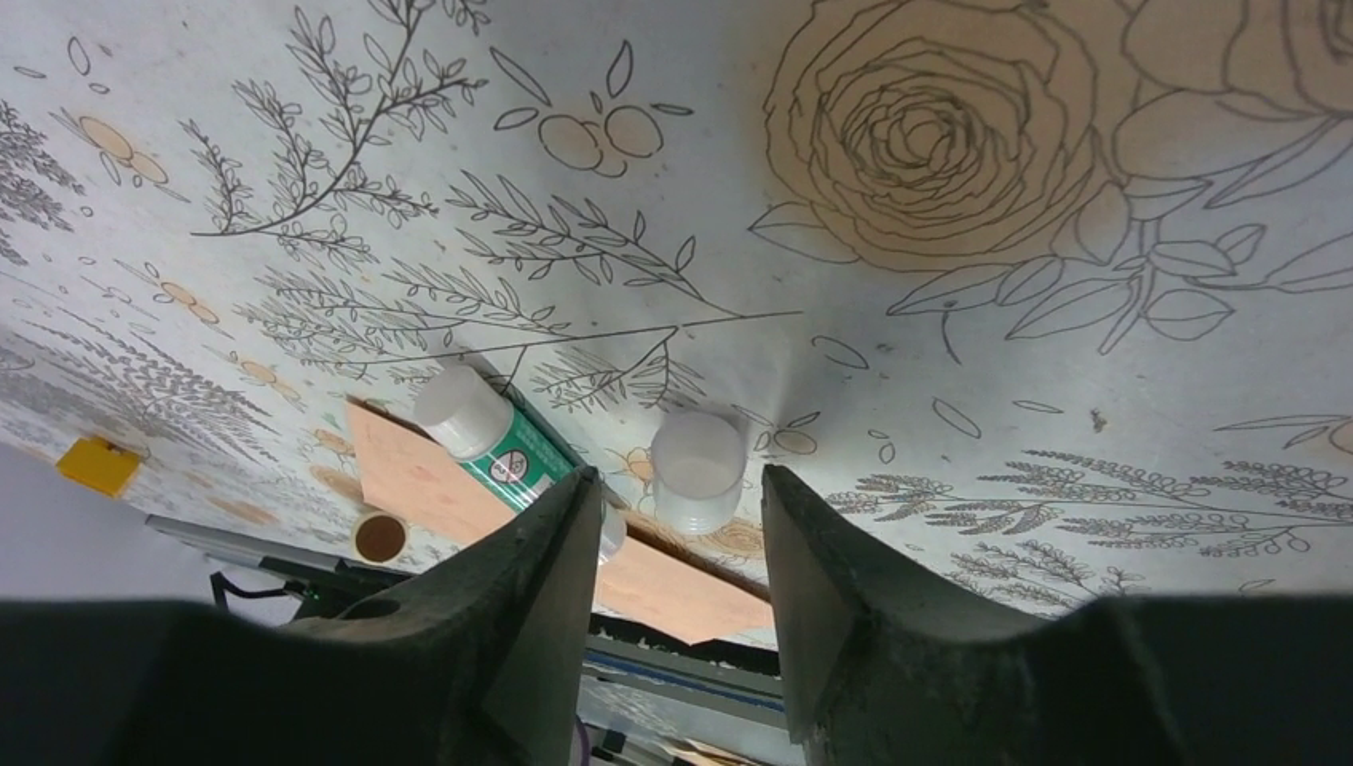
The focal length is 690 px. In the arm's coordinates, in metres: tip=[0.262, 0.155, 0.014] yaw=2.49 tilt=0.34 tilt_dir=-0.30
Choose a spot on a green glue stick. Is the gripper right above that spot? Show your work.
Green glue stick: pixel (466, 415)
Spot straight below the gripper: (679, 475)
Gap right in the image ≈ -0.050 m
Gap up in the image ≈ 0.002 m
Image right, in the arm's axes = (cos(yaw), sin(yaw)) = (cos(2.49), sin(2.49)) = (-0.795, 0.606)
Image up, in the arm's axes = (-sin(yaw), cos(yaw)) = (-0.606, -0.795)
Move = gap right × image right + gap up × image up = -0.050 × (-0.795, 0.606) + 0.002 × (-0.606, -0.795) = (0.039, -0.032) m
Target = tip + move = (0.262, 0.155) + (0.039, -0.032) = (0.301, 0.123) m
Distance to move = √(0.039² + (-0.032)²) = 0.050 m
Lined up (within 0.02 m)? 0.050 ≥ 0.02, so no
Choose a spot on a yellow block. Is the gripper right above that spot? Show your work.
Yellow block: pixel (96, 463)
Spot straight below the gripper: (679, 475)
Gap right in the image ≈ -0.349 m
Gap up in the image ≈ -0.207 m
Image right, in the arm's axes = (cos(yaw), sin(yaw)) = (cos(2.49), sin(2.49)) = (-0.795, 0.606)
Image up, in the arm's axes = (-sin(yaw), cos(yaw)) = (-0.606, -0.795)
Move = gap right × image right + gap up × image up = -0.349 × (-0.795, 0.606) + (-0.207) × (-0.606, -0.795) = (0.403, -0.047) m
Target = tip + move = (0.262, 0.155) + (0.403, -0.047) = (0.665, 0.108) m
Distance to move = √(0.403² + (-0.047)²) = 0.406 m
Lined up (within 0.02 m)? 0.406 ≥ 0.02, so no
